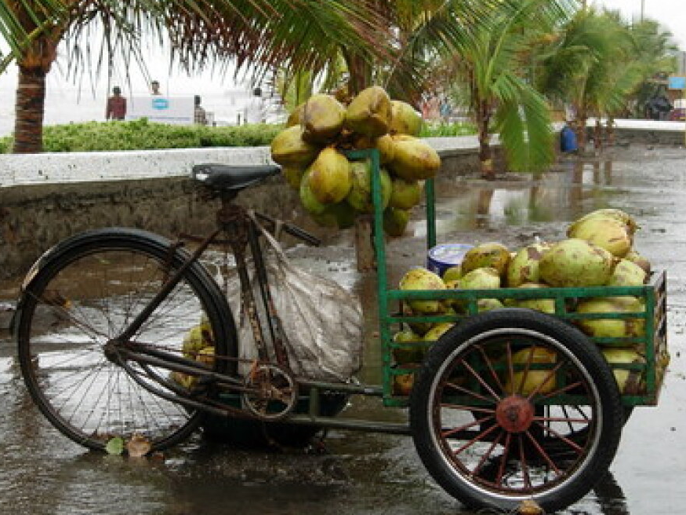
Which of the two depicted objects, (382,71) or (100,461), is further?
(382,71)

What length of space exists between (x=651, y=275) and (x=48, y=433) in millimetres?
2464

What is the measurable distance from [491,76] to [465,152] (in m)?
5.50

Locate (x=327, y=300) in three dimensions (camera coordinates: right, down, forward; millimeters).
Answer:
(-59, 160, 4738)

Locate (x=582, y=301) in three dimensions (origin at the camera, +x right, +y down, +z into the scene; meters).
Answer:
(0.81, 0.15, 4.29)

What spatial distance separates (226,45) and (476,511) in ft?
11.2

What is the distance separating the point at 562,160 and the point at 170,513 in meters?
26.8

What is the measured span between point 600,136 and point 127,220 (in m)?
26.5

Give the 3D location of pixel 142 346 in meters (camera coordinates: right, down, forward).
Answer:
(-0.76, 0.34, 4.80)

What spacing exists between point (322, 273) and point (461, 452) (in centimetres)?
535

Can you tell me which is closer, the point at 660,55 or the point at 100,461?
the point at 100,461

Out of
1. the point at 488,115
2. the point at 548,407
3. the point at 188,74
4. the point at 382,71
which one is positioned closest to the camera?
the point at 548,407

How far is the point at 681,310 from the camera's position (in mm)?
8384

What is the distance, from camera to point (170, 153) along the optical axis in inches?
428

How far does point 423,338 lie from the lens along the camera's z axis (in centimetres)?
443

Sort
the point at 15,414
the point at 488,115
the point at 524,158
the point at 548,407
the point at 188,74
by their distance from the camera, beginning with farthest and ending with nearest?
the point at 488,115
the point at 524,158
the point at 188,74
the point at 15,414
the point at 548,407

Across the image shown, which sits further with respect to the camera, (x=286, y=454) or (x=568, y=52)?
(x=568, y=52)

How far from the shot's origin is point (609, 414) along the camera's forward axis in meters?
4.06

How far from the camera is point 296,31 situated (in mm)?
6801

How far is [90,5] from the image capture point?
700 centimetres

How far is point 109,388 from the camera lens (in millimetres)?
5461

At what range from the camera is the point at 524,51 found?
19516mm

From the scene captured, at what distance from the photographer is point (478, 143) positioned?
23.0m
